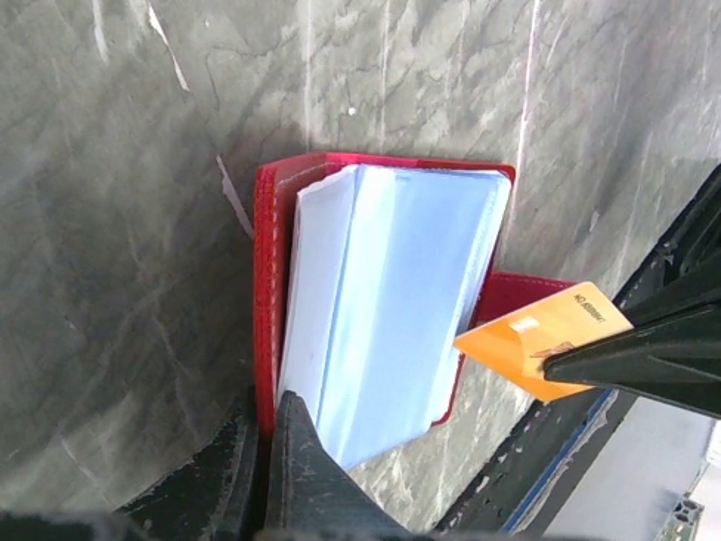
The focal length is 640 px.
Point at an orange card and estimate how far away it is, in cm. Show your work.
Location: (575, 317)
Edges: (499, 372), (625, 317)
Size in pixels = √((625 - 499)² + (372 - 317)²) = 137 px
Physical size ≈ 4.9 cm
Distance from the camera = focal length · physical size / size in pixels = 640 · 4.9 / 137 = 22.9 cm
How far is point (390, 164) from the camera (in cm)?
18.7
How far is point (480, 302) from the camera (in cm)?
24.4
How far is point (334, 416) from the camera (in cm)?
19.7
